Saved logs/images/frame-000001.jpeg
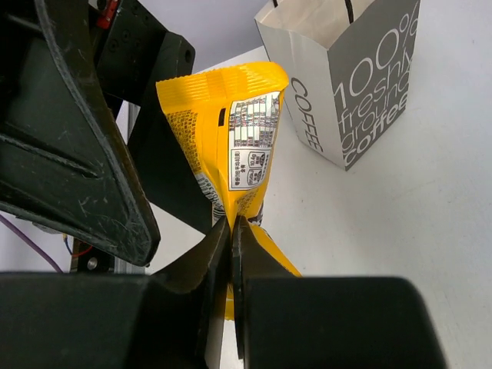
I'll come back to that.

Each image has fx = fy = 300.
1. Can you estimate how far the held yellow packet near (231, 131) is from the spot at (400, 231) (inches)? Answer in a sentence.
They're about 12.7 in apart.
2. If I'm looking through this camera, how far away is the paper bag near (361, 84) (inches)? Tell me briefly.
12.0 in from the camera.
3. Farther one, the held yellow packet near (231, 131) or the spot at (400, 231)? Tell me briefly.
Looks like the spot at (400, 231).
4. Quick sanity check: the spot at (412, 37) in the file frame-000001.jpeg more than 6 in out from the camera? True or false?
True.
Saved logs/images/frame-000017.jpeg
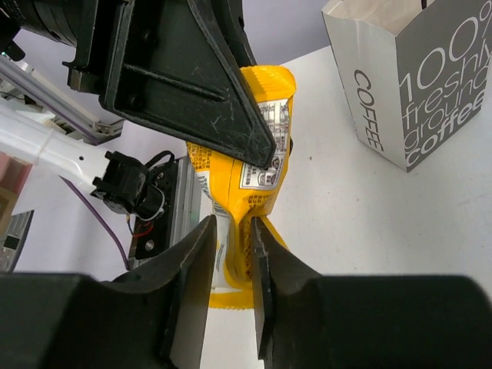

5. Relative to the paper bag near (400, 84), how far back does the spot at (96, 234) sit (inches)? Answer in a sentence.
My estimate is 14.7 in.
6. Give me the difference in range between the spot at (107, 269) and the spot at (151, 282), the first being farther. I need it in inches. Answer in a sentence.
The spot at (107, 269) sits 20.3 in further back.
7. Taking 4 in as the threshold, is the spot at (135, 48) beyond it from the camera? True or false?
True.
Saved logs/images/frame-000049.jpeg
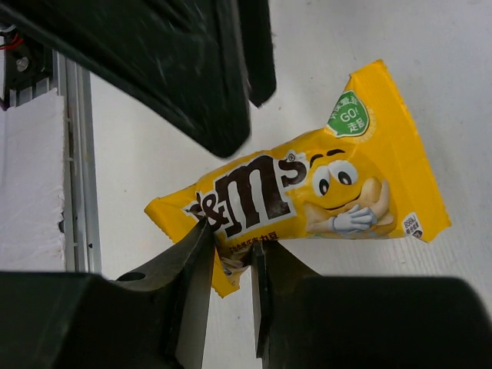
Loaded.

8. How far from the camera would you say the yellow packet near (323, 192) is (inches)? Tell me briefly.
3.9 in, roughly.
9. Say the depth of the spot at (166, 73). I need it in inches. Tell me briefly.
Maybe 3.1 in.
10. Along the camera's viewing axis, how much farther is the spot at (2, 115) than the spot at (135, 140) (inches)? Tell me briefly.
3.7 in more distance.
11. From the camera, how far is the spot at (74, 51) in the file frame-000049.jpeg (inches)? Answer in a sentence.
The camera is 2.9 in from the spot at (74, 51) in the file frame-000049.jpeg.
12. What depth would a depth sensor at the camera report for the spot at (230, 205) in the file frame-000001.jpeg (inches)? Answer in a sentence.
I'd estimate 5.2 in.
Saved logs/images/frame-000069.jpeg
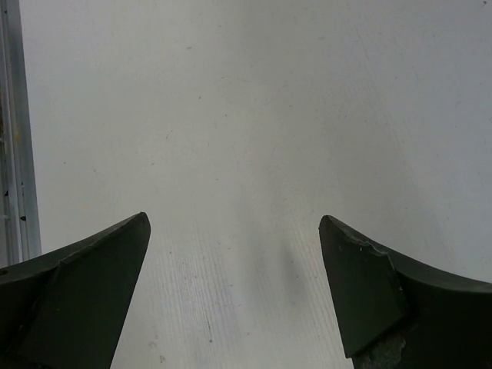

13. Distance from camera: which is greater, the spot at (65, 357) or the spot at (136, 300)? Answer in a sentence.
It would be the spot at (136, 300).
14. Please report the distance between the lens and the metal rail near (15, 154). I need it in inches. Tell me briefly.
About 13.5 in from the camera.
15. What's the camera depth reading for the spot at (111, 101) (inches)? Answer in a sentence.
Its depth is about 13.6 in.
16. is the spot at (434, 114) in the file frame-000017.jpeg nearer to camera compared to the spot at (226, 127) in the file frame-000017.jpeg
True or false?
False.
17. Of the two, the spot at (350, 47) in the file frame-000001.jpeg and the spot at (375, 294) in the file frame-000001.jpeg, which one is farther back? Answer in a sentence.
The spot at (350, 47) in the file frame-000001.jpeg is further.
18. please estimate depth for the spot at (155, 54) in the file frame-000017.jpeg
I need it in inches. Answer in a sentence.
It's 5.7 in away.
